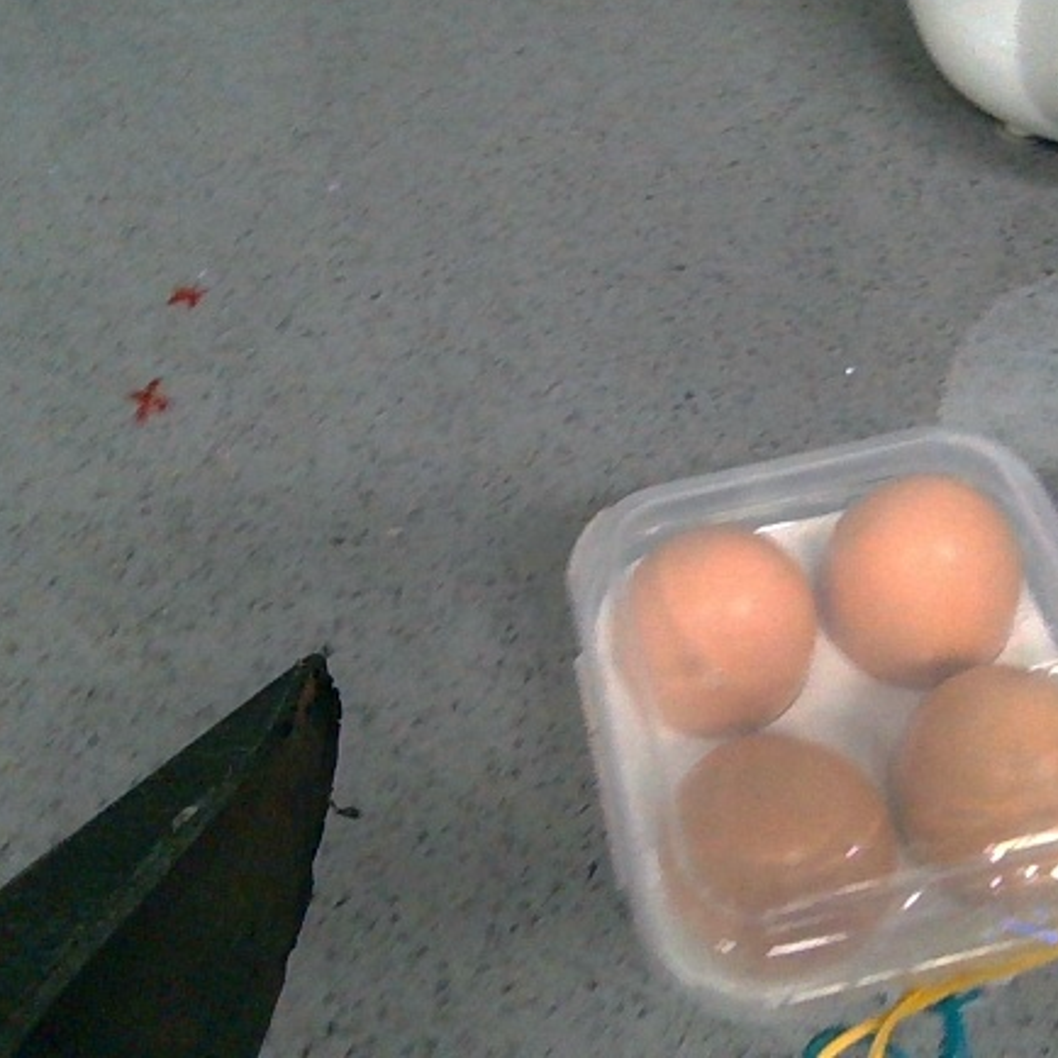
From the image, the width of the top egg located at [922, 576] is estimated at 38 mm.
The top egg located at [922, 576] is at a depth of 193 mm.
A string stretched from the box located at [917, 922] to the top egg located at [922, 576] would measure 64 mm.
